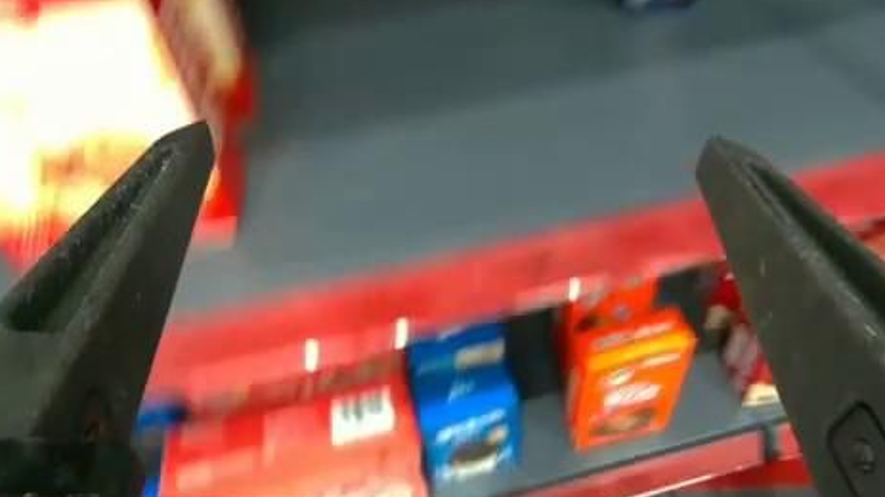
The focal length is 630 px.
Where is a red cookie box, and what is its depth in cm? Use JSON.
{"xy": [325, 448], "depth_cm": 56.5}
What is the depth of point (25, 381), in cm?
6.9
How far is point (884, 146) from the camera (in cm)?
36.6
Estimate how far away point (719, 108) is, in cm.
40.4
